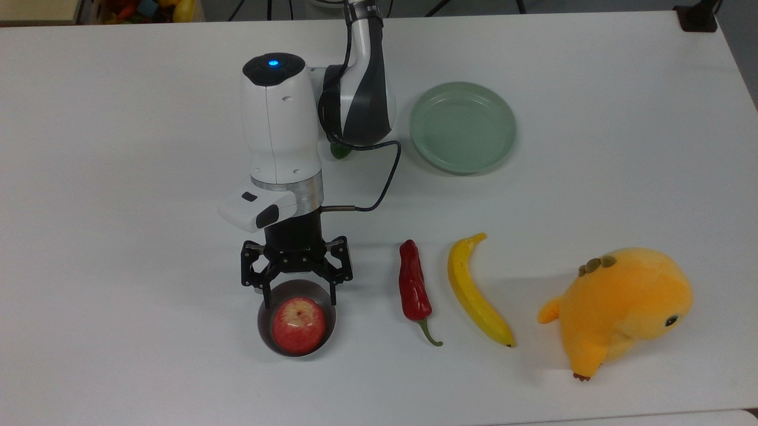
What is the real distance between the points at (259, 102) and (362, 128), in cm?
14.1
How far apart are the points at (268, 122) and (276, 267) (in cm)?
21.7
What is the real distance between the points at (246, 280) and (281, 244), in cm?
9.4
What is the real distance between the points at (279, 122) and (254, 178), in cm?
8.6
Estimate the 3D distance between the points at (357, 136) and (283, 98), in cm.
13.2
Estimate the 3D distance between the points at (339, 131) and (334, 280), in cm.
20.7
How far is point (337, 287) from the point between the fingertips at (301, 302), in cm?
6.2
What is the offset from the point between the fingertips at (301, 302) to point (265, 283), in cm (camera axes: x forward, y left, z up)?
-3.8, 4.3, 3.2
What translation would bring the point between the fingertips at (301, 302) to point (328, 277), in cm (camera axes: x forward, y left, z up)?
-3.5, -4.4, 3.9
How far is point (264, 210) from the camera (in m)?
0.60
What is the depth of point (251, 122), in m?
0.58
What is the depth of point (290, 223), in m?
0.65
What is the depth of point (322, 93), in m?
0.65
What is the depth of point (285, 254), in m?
0.70
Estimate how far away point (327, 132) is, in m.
0.67
